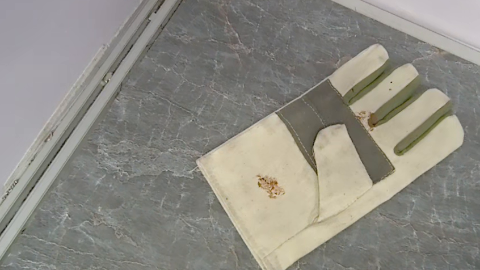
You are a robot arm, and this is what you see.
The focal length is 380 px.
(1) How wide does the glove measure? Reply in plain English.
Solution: The breadth of the glove is about 5.2 in.
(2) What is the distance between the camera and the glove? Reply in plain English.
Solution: The estimated depth of the glove from the camera is 15.2 in.
